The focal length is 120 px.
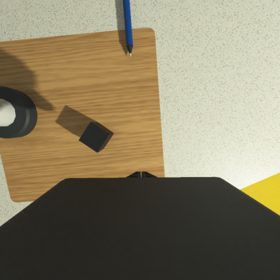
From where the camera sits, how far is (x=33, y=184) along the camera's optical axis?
25.1cm

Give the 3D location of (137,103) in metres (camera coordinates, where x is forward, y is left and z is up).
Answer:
(0.232, 0.004, 0.068)

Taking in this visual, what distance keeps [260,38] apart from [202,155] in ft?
0.75

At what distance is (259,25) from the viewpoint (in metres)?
0.22

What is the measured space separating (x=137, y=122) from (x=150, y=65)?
0.10 metres

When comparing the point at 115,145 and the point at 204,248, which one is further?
the point at 115,145

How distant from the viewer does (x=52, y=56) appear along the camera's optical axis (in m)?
0.22

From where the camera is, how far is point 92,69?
0.738 ft

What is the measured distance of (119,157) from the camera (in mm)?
245

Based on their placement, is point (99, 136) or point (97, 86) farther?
point (97, 86)

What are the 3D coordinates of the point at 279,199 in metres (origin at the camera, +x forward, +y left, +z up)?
(1.011, -1.130, -0.481)

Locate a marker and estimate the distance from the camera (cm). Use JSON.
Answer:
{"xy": [128, 25], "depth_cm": 20.6}

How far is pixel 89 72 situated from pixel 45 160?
0.621ft

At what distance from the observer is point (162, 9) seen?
0.702 ft

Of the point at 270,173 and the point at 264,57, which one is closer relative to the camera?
the point at 264,57

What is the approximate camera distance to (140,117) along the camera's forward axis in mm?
235

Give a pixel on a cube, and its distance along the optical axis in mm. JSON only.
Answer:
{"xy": [96, 136], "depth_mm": 203}

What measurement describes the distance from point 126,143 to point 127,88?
0.10 metres

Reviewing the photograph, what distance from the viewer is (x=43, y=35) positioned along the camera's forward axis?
0.717 feet
